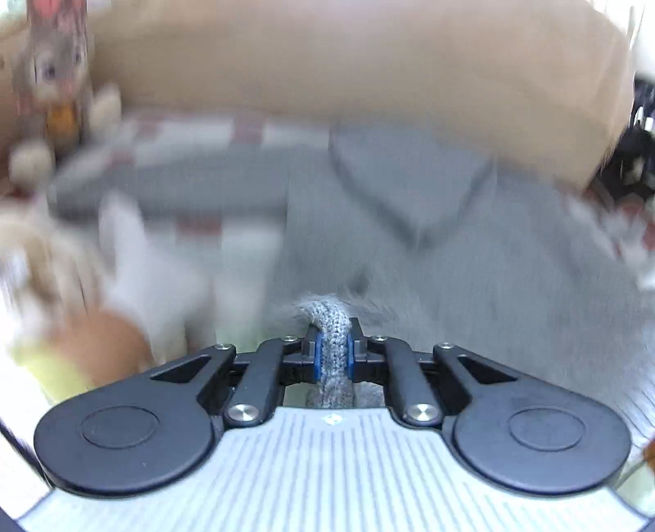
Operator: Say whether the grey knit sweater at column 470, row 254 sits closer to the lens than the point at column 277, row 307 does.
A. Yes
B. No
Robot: B.
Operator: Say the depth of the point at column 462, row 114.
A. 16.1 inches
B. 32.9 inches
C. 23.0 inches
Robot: C.
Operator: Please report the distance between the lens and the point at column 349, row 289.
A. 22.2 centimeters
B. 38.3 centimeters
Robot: B.
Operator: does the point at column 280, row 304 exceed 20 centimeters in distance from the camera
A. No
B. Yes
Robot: B.
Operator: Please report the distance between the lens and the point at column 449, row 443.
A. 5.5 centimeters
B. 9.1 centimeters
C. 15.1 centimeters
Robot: A.
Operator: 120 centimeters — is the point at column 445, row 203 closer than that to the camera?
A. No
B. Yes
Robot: B.
